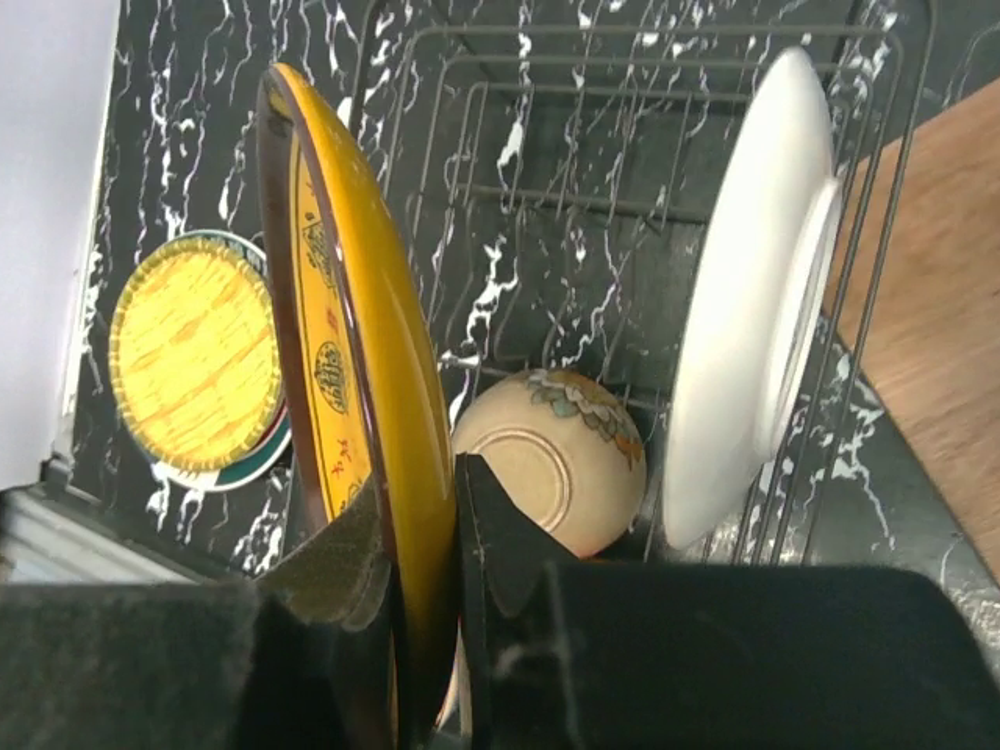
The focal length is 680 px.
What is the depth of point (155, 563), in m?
0.592
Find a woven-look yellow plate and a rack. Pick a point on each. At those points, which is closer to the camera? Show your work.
Woven-look yellow plate: pixel (196, 367), depth ≈ 53.5 cm
Rack: pixel (564, 124), depth ≈ 41.6 cm
Compare the depths: 41.6 < 53.5
Closer to the camera: rack
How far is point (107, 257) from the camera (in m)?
0.597
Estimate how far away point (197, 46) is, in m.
0.541
